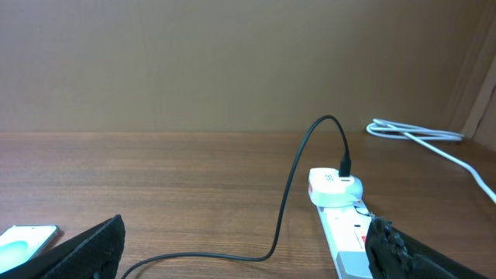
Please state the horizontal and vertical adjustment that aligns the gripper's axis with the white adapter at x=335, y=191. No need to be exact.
right by 5 in / down by 5 in

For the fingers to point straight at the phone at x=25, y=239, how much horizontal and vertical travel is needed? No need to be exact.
left by 11 in / down by 7 in

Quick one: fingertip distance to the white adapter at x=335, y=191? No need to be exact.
10 in

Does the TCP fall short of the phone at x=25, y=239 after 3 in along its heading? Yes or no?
yes

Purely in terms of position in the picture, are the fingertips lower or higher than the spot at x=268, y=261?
higher

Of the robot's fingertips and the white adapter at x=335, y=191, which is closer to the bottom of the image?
the robot's fingertips

